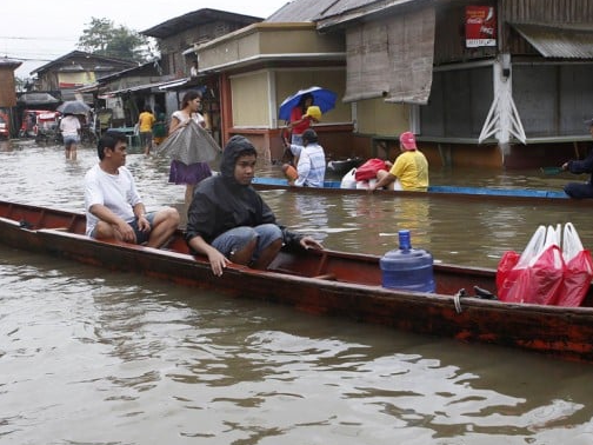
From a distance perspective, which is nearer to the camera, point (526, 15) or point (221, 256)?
point (221, 256)

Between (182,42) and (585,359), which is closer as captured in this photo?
(585,359)

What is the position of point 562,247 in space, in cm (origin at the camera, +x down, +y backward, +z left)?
(17, -535, -180)

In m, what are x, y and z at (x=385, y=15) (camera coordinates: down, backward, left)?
(-4.43, -16.94, -1.90)

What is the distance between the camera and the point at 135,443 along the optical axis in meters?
4.17

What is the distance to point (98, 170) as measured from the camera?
767 centimetres

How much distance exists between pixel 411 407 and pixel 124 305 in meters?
3.29

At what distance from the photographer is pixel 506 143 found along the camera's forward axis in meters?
15.8

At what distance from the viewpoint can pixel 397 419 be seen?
14.1ft

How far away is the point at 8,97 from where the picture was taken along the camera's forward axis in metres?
48.9

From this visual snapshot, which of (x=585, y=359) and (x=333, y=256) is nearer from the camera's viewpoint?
(x=585, y=359)

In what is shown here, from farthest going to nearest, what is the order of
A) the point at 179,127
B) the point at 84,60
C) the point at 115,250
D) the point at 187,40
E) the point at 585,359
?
the point at 84,60
the point at 187,40
the point at 179,127
the point at 115,250
the point at 585,359

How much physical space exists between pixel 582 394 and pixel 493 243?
462cm

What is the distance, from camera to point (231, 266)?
646cm

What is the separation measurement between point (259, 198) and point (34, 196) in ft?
35.0

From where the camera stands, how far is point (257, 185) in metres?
14.4

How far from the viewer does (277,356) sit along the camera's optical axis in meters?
5.42

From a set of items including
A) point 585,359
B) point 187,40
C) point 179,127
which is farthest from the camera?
point 187,40

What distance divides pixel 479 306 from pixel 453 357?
40 cm

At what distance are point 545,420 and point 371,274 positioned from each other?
8.77 ft

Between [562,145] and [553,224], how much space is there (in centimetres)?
760

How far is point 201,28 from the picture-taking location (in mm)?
34484

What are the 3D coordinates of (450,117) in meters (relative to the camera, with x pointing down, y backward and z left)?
(-2.43, -18.24, -3.54)
